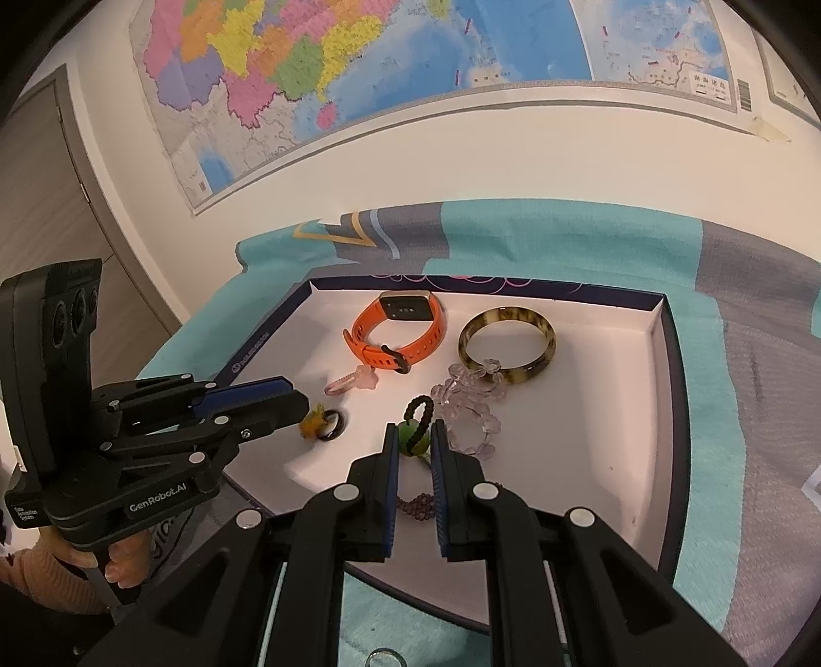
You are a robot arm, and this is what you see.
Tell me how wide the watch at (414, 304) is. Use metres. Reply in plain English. Edge to edge, the watch at (414, 304) spans 0.066 m.
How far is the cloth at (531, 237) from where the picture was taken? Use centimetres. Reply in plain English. Seen from the camera, the cloth at (531, 237) lies at a depth of 25.9 cm.
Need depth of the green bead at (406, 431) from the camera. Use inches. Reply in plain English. From the lens, the green bead at (406, 431) is about 4.9 in away.
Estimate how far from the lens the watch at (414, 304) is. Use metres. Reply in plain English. The distance between the lens and the watch at (414, 304) is 0.224 m.
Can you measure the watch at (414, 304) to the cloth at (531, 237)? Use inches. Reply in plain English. The estimated distance from the cloth at (531, 237) to the watch at (414, 304) is 5.3 in.
